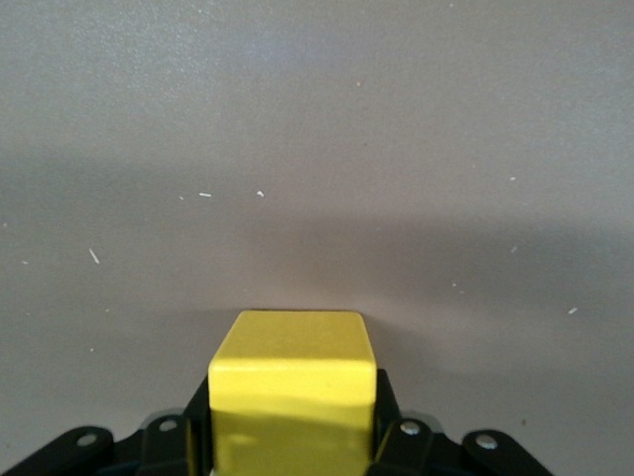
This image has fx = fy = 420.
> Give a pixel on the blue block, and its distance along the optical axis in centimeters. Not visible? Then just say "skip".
skip
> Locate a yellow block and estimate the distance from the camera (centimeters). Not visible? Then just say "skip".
<292, 384>, 12 centimetres
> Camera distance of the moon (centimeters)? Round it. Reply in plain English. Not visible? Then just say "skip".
skip
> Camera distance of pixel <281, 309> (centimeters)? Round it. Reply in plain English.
The range from the camera to pixel <281, 309> is 17 centimetres.
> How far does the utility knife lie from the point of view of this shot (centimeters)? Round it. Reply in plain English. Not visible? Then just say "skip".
skip
